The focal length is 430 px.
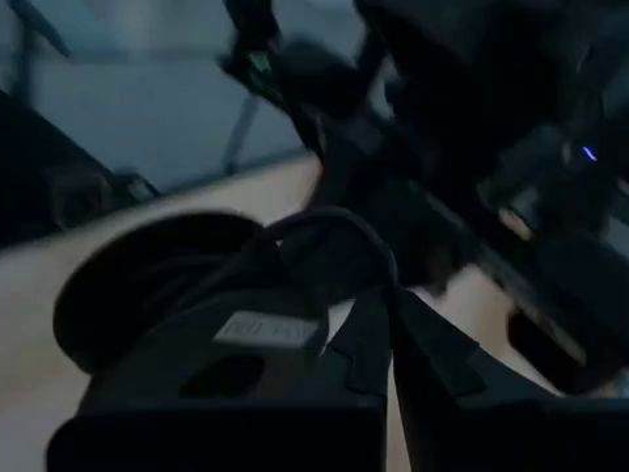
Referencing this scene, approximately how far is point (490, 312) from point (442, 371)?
19.24 inches

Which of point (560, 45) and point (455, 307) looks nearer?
point (560, 45)

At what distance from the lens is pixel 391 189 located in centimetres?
15.4

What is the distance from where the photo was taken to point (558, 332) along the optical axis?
12.9 centimetres

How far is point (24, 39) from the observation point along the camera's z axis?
0.847m

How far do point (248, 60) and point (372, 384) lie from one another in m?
0.797

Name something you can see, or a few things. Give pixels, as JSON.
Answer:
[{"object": "spool", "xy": [143, 289]}, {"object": "cord", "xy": [362, 224]}]

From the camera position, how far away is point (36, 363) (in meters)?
0.296

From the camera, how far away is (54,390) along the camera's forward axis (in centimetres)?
28.7

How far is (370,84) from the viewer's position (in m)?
0.180

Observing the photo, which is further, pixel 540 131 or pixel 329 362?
pixel 540 131

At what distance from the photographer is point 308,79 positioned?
0.599 feet

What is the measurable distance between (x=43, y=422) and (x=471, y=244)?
0.276m

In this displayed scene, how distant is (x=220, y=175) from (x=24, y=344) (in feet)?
0.945

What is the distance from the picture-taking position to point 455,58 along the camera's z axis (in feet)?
0.403

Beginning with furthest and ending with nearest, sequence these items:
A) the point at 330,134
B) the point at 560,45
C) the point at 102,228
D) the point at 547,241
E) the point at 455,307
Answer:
the point at 455,307
the point at 102,228
the point at 330,134
the point at 547,241
the point at 560,45

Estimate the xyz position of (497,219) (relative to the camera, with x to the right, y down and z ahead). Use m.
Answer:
(0.063, -0.006, 0.142)

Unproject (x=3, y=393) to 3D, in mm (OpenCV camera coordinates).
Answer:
(-190, 97, 276)
